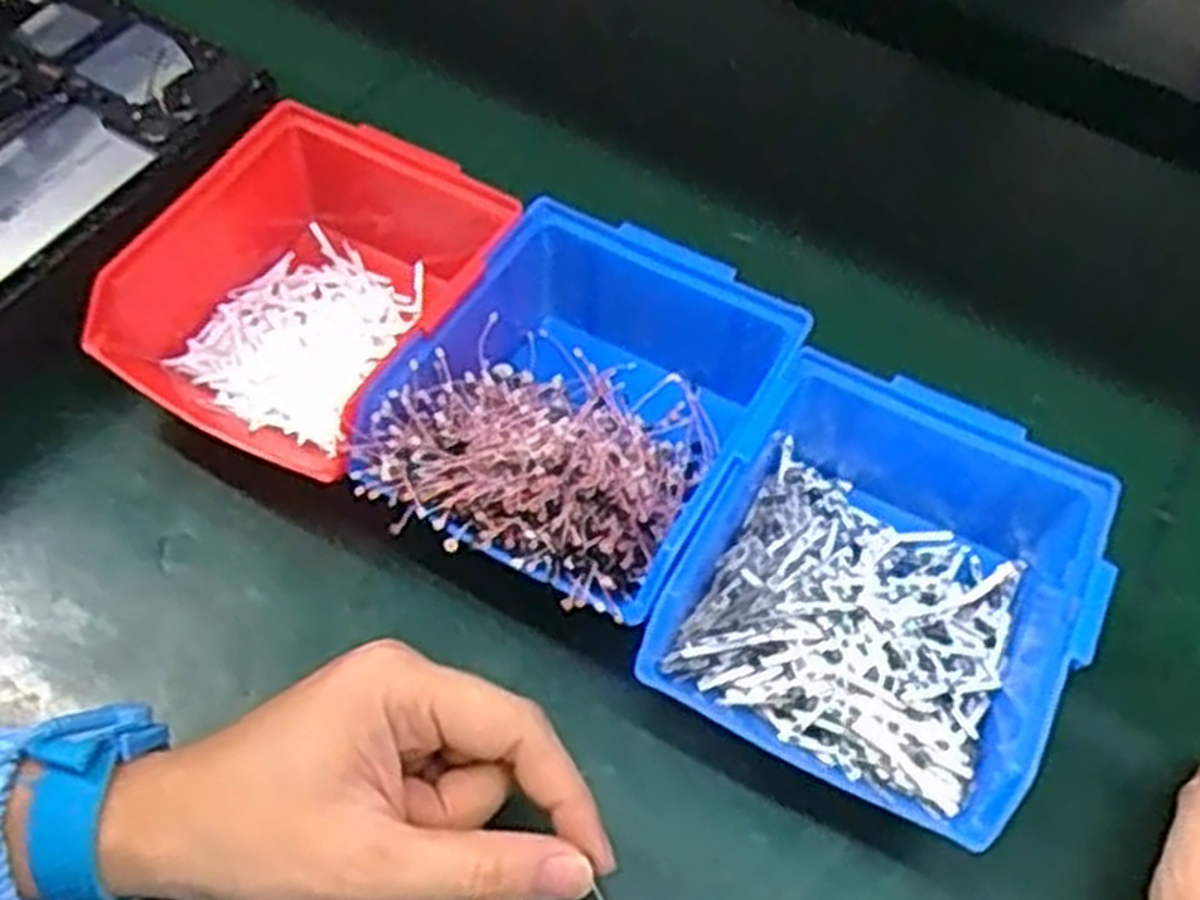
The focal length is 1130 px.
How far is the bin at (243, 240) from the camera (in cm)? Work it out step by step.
Opposite edges: (390, 134), (192, 426)
Physical size ≈ 14.5 cm
Apparent size = √((390 − 192)² + (426 − 134)²) = 353 px
Distance from the camera = focal length × physical size ÷ apparent size = 1130 × 14.5 ÷ 353 = 46.4 cm
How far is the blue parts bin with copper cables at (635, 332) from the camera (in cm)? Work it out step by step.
Opposite edges: (796, 305), (614, 618)
Physical size ≈ 13.9 cm
Apparent size = √((796 − 614)² + (618 − 305)²) = 362 px
Distance from the camera = focal length × physical size ÷ apparent size = 1130 × 13.9 ÷ 362 = 43.4 cm
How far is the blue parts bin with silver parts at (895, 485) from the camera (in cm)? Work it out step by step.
Opposite edges: (723, 487), (1090, 663)
Physical size ≈ 14.4 cm
Apparent size = √((1090 − 723)² + (663 − 487)²) = 407 px
Distance from the camera = focal length × physical size ÷ apparent size = 1130 × 14.4 ÷ 407 = 40.0 cm
